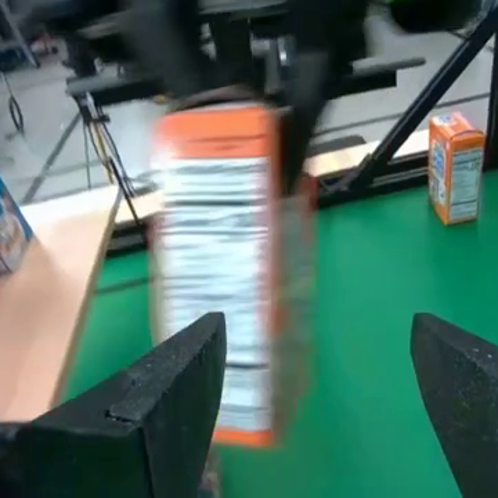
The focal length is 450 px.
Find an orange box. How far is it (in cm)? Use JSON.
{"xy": [234, 233], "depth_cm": 15.7}
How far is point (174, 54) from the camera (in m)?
0.18
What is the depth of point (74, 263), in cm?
40.7
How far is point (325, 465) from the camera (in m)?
0.37
